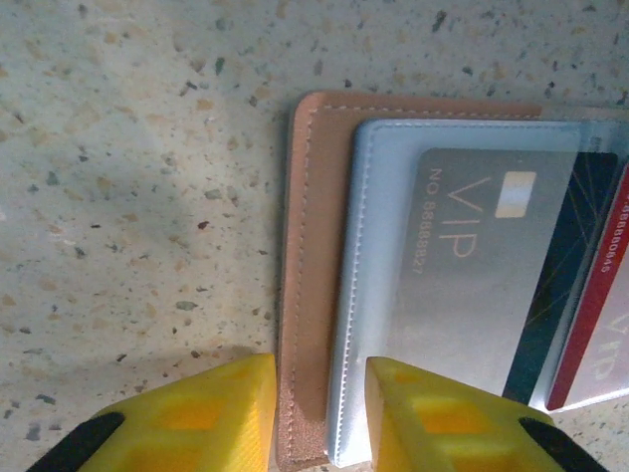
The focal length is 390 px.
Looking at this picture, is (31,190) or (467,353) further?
(467,353)

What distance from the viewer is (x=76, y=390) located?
0.089 m

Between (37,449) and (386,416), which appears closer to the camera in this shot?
(386,416)

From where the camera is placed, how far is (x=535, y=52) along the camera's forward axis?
88mm

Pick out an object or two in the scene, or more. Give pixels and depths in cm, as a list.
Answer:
- grey card (474, 285): 9.9 cm
- open card holder (305, 295): 9.0 cm

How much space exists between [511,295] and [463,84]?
5.6 cm

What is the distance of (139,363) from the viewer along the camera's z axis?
0.091 m

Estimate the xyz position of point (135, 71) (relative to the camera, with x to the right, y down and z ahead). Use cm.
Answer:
(-3.2, -2.9, 6.8)

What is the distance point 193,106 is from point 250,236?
0.096 ft

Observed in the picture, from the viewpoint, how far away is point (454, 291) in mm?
97

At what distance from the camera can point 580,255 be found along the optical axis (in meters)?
0.105

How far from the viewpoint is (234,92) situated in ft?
0.243

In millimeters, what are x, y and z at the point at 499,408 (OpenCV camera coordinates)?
(31, 29, 65)

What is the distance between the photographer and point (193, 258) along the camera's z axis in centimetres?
8.5

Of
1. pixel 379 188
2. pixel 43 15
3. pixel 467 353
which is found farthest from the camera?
pixel 467 353

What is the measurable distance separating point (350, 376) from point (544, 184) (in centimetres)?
6.8

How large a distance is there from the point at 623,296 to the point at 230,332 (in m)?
0.117

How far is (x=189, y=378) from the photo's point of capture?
7.6cm
